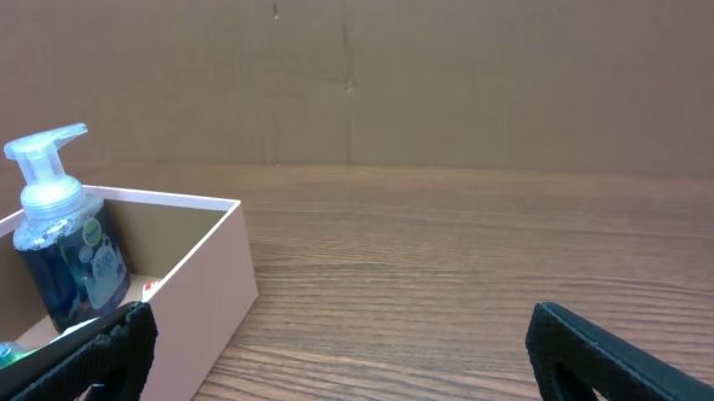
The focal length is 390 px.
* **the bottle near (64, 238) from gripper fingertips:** 30 cm
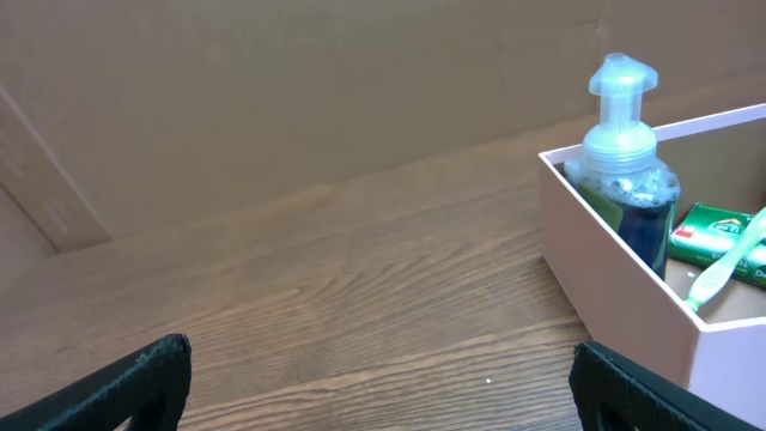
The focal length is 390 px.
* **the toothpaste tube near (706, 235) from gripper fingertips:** 32 cm
